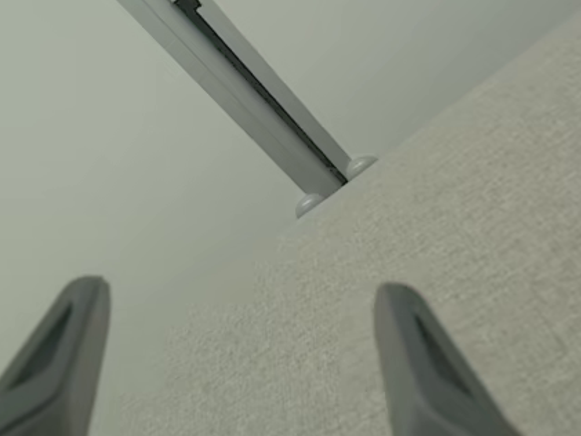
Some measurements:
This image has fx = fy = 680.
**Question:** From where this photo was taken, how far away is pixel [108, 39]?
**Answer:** 0.661m

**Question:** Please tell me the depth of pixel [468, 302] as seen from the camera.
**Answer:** 0.264m

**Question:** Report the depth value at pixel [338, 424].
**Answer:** 0.261m

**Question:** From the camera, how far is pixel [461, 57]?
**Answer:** 0.680m

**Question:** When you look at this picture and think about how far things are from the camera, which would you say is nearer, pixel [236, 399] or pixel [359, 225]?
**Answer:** pixel [236, 399]

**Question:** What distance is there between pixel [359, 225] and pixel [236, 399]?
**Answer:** 0.116m

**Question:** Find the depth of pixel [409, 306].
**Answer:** 0.099m

